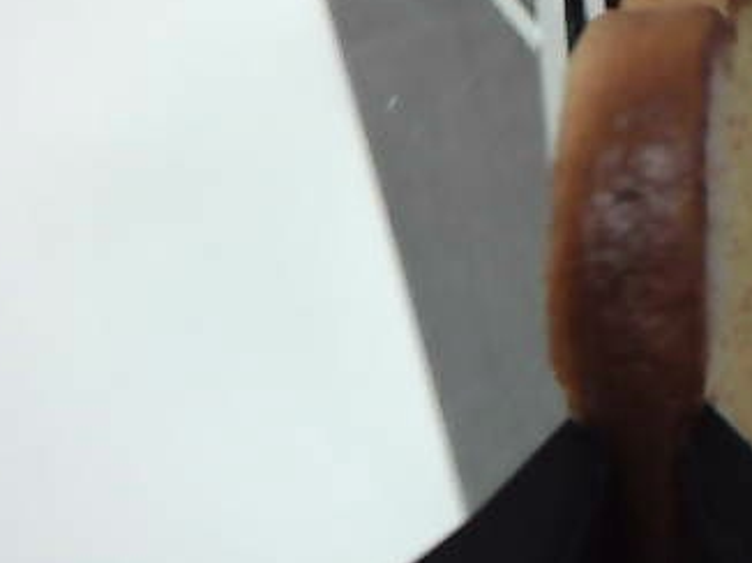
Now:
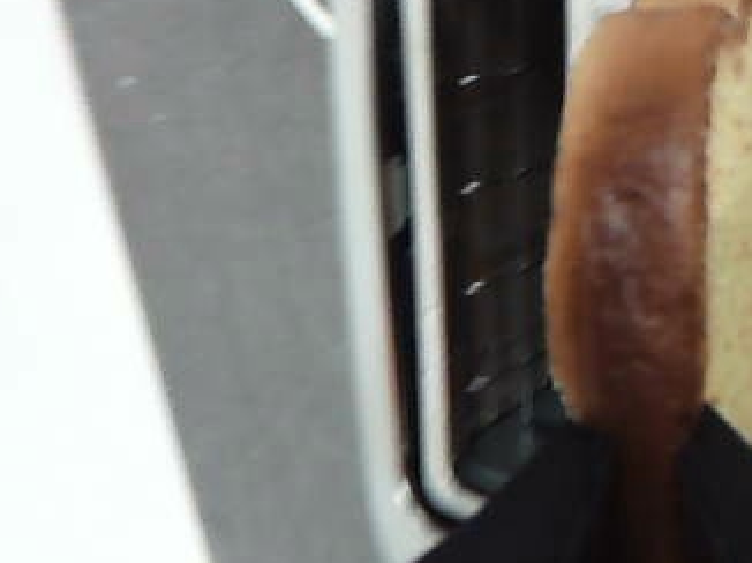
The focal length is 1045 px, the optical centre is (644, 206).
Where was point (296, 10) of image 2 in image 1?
[517, 34]
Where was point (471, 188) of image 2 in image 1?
hidden
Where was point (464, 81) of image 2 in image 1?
hidden
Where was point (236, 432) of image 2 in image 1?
[480, 395]
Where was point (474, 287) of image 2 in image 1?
hidden
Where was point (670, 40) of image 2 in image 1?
moved
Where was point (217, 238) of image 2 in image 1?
[462, 229]
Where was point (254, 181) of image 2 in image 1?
[490, 179]
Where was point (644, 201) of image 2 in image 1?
moved
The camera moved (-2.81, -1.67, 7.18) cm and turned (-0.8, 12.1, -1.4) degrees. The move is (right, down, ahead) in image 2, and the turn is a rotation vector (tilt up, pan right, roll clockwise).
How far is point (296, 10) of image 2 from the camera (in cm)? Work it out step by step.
Match in image 1: (517, 34)
Lens distortion: small
With the camera's turn undone = (517, 34) rotated by (0.8, -12.1, 1.4) degrees = (288, 4)
Parallax in x = 288 - 296 = -8 px, too small to triangulate
Estimated depth: about 50.2 cm
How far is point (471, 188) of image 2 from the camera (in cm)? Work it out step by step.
Match in image 1: hidden, so can't triangulate
Estimated depth: about 24.7 cm
